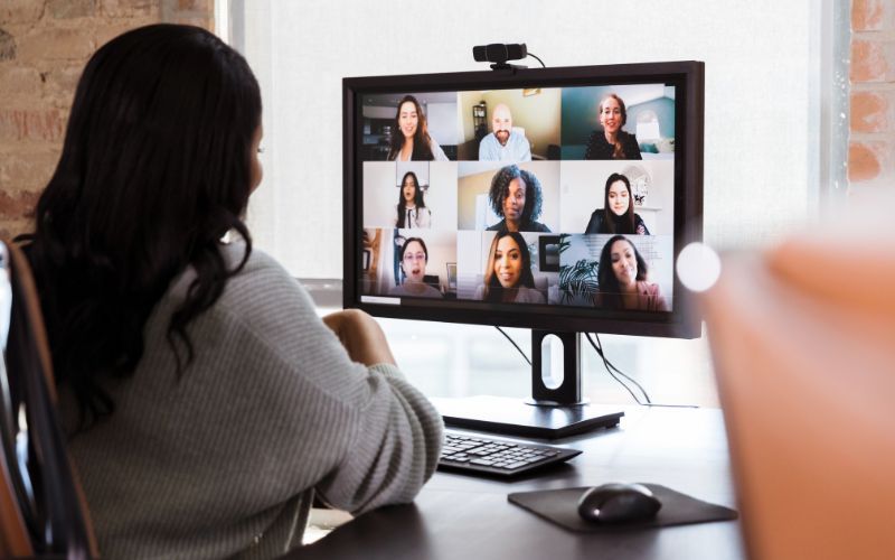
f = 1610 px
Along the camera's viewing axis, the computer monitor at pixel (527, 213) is 2.35 m out.
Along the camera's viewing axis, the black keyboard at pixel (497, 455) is 2.11 m out.
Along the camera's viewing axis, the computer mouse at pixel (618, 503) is 1.81 m out.
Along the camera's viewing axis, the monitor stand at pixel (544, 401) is 2.46 m out.
